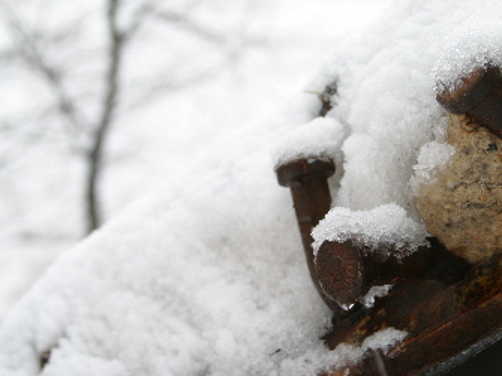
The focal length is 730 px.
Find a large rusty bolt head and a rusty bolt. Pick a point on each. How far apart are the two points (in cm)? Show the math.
Large rusty bolt head: pixel (340, 271), depth ≈ 26.7 cm
Rusty bolt: pixel (381, 267), depth ≈ 27.1 cm
Offset in the image plane ≈ 1.5 cm
Depth offset = 27.1 - 26.7 = 0.4 cm
Distance = sqrt(offset in the image plane^2 + depth offset^2) = sqrt(1.5^2 + 0.4^2) = 1.6 cm
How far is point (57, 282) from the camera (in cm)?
40.3
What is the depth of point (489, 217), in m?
0.275
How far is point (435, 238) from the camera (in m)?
0.294
